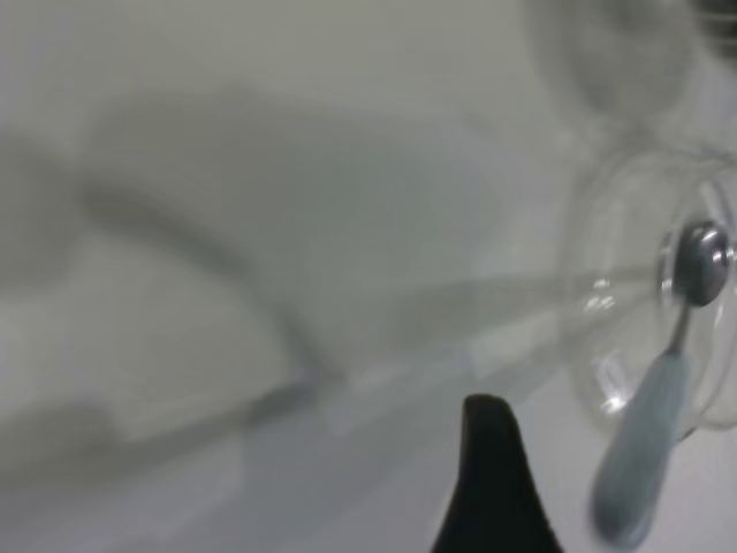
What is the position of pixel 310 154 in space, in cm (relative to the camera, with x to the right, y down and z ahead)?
(-1.4, -2.8, 15.0)

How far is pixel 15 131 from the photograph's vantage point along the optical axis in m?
0.115

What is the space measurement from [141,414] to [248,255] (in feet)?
0.119

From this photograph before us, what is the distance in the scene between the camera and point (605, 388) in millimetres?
220

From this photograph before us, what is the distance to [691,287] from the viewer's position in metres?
0.250

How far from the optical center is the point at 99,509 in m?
0.124

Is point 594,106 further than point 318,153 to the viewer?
Yes

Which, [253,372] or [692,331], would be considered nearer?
[253,372]

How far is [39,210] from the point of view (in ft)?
0.384

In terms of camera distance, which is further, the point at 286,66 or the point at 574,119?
the point at 574,119

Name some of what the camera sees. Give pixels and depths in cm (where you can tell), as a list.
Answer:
- spoon (645,451)
- lid (599,334): 21.7 cm

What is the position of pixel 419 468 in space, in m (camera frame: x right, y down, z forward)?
(0.011, 0.045, 0.172)

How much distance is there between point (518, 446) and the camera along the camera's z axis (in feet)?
0.341

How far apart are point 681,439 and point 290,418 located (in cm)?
16.4

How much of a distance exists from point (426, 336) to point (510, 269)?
0.035m

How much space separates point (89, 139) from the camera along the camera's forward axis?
12.2 cm

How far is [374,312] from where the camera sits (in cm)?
16.2
